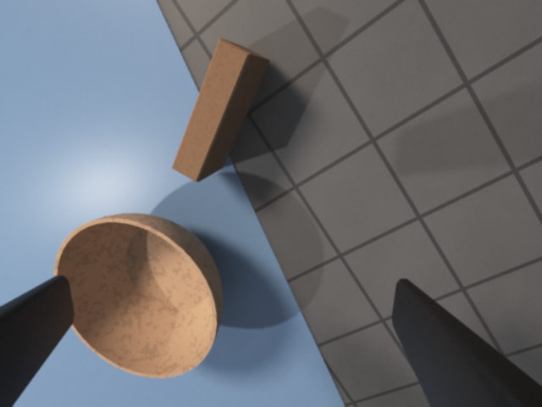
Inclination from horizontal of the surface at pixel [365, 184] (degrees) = 0
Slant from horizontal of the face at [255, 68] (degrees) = 90
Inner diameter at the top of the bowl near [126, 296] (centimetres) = 8.7
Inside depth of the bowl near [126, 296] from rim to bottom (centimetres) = 3.5
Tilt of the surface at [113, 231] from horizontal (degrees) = 60
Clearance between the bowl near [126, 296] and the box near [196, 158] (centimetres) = 2.7
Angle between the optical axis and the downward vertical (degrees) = 23
